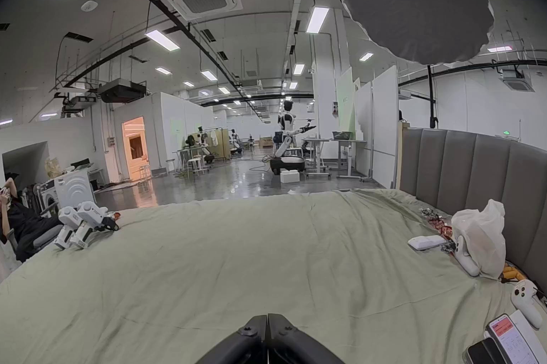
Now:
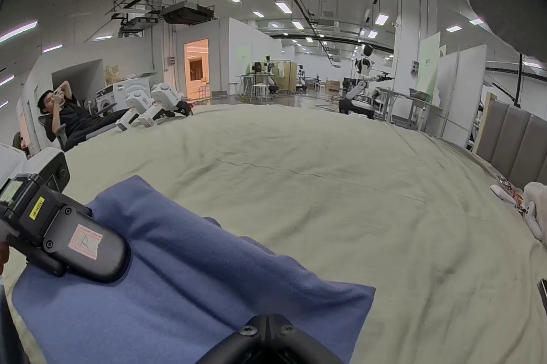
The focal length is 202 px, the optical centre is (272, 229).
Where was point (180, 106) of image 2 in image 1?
[105, 222]
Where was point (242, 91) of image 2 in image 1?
[180, 166]
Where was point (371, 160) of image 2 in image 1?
[258, 281]
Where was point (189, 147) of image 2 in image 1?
[106, 294]
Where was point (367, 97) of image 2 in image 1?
[296, 149]
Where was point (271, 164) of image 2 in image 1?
[162, 319]
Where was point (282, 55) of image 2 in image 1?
[215, 121]
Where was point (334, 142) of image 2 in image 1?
[228, 262]
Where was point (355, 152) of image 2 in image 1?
[245, 272]
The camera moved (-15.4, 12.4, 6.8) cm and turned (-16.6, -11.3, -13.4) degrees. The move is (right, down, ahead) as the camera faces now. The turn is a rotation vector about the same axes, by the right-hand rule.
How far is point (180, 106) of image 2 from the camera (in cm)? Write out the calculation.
Match in image 1: (105, 222)
Lens distortion: too large to triangulate
Depth ≈ 69.8 cm
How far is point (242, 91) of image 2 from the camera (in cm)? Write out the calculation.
Match in image 1: (180, 166)
Lens distortion: too large to triangulate
Depth ≈ 555.1 cm
